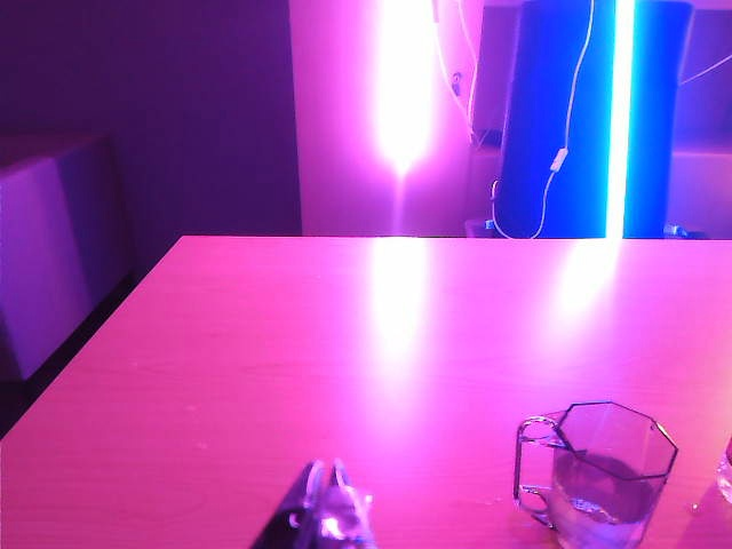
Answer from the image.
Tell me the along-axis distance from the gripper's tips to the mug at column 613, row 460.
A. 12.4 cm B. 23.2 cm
B
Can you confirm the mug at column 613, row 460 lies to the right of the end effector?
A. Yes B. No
A
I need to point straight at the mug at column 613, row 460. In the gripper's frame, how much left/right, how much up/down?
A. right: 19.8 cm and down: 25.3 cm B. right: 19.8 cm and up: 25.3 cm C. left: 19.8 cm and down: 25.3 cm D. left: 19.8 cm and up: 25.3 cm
A
